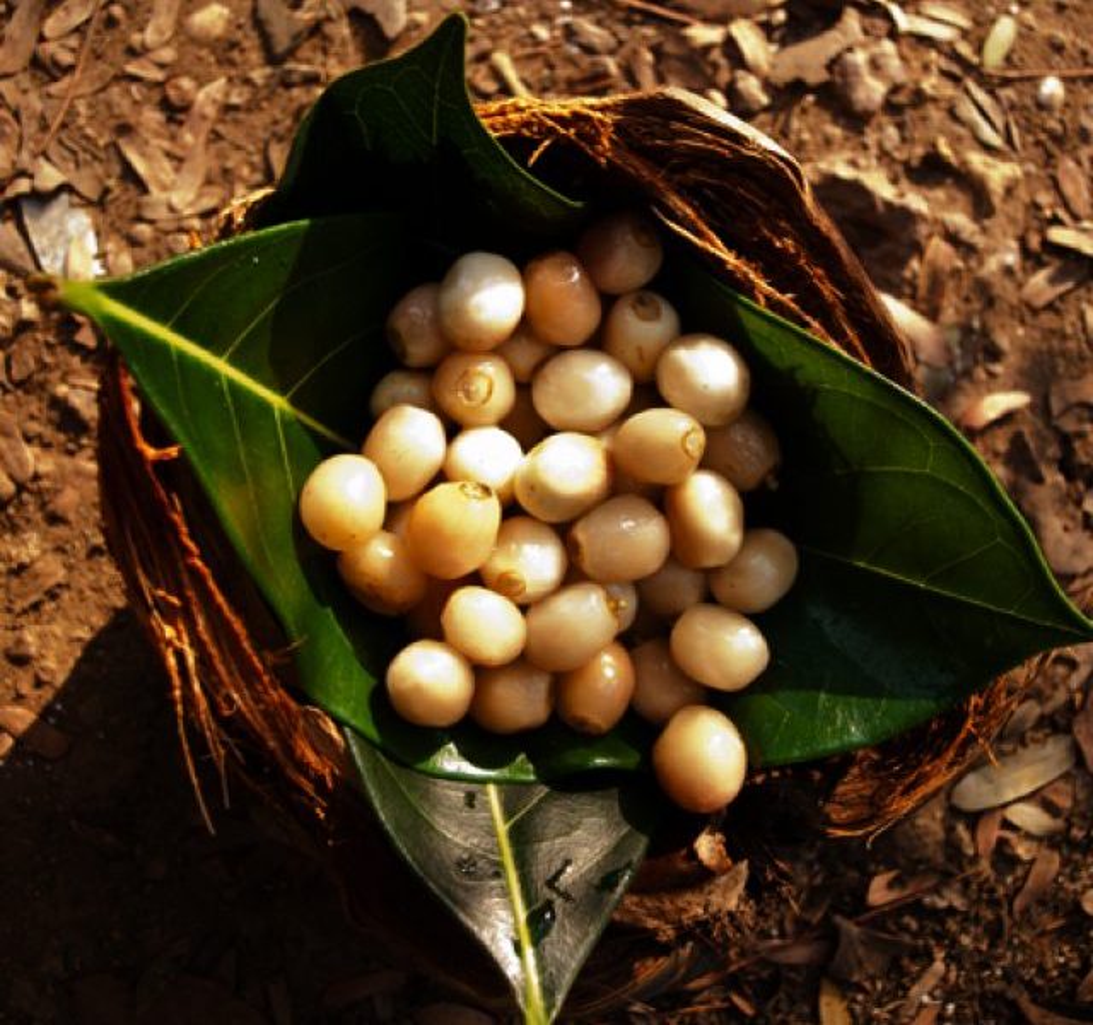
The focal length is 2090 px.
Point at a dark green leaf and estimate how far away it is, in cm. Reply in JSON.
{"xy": [415, 156], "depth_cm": 38.3}
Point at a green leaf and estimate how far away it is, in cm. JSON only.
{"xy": [516, 865], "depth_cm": 37.3}
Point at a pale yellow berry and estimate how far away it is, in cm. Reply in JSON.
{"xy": [701, 759], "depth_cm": 37.5}
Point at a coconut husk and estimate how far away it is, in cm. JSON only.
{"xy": [304, 745], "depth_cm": 37.2}
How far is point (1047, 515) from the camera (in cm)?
48.4
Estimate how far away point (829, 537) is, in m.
0.39
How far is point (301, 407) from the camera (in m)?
0.38
